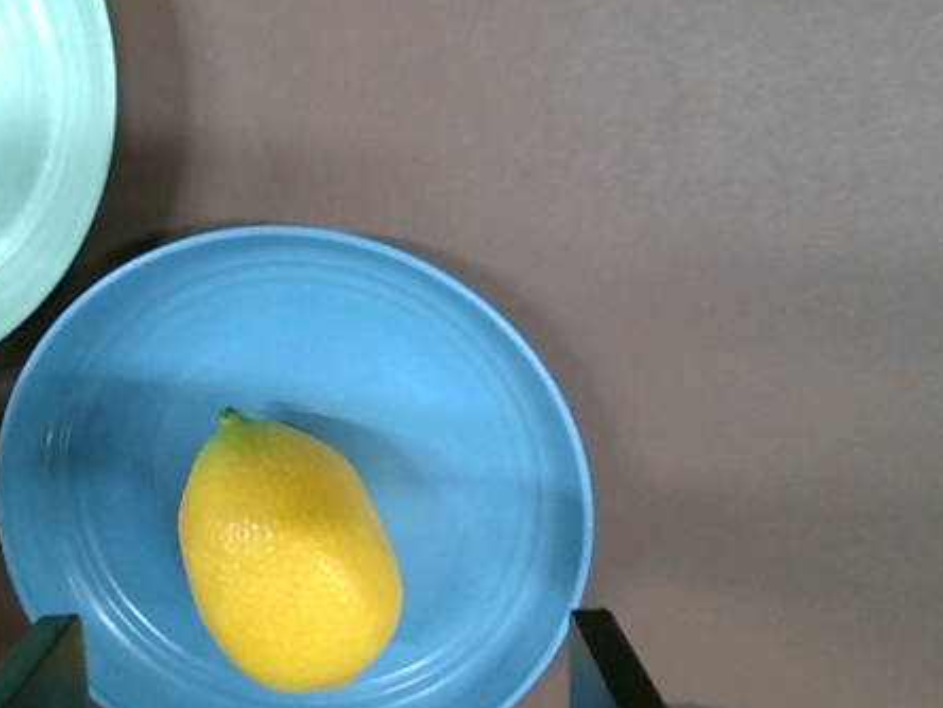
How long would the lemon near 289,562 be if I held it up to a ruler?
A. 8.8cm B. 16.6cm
A
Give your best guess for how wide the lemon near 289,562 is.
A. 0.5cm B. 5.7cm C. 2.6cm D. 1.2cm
B
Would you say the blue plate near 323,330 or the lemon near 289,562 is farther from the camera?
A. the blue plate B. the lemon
A
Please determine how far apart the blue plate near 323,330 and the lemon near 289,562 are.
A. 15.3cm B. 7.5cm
B
